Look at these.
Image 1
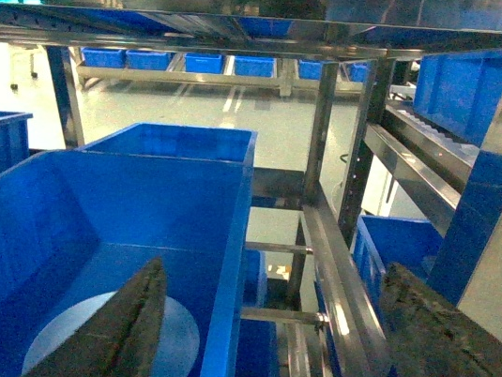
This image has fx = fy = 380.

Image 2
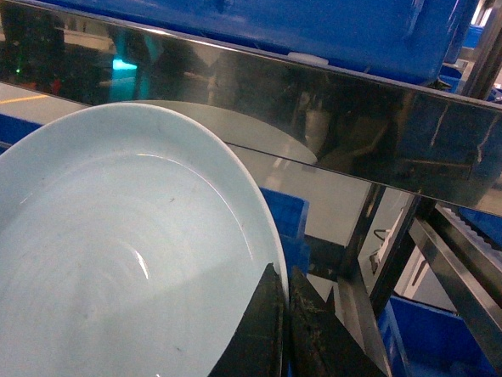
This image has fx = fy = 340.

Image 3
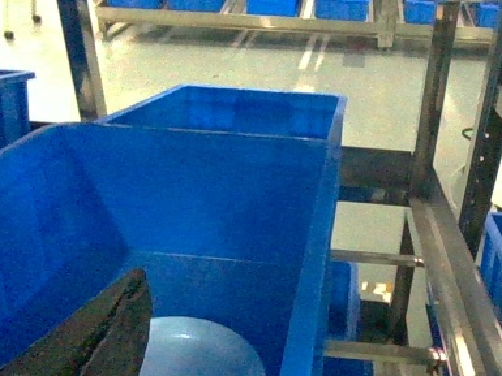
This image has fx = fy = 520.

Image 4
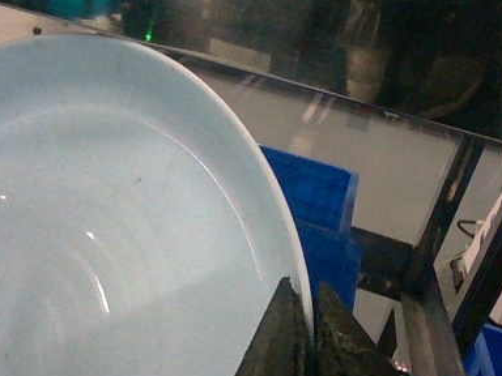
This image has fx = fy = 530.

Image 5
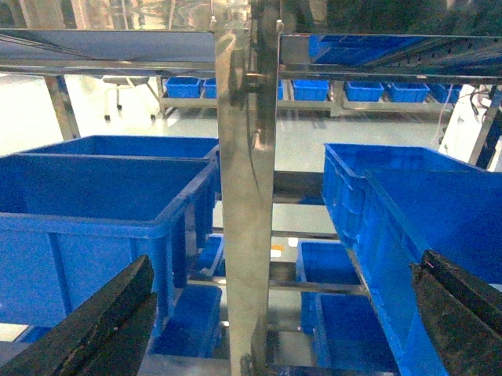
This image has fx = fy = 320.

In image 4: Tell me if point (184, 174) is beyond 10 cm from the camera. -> yes
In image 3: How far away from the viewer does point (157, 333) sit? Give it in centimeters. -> 51.9
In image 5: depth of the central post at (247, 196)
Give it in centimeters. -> 22.4
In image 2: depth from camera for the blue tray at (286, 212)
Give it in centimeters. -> 97.6
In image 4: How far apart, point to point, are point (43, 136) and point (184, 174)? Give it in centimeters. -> 5.1
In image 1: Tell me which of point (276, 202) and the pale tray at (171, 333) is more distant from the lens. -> point (276, 202)
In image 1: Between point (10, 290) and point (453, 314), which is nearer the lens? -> point (453, 314)
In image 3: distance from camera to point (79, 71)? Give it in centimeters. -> 101.8
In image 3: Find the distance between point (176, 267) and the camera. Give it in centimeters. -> 63.3
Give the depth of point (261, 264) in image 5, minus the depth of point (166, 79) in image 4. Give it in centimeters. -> 12.7
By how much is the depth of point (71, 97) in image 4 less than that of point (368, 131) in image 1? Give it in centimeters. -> 73.1
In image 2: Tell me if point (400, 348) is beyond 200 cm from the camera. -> no
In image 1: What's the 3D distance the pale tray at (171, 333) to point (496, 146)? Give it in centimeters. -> 38.8
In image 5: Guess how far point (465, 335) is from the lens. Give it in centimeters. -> 8.1
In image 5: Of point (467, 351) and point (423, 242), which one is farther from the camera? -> point (423, 242)
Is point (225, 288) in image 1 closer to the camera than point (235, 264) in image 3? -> yes
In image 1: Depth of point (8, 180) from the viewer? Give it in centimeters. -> 47.4
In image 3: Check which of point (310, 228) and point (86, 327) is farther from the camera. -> point (310, 228)
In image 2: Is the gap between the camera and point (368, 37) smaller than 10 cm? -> no
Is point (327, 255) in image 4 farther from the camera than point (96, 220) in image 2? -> yes
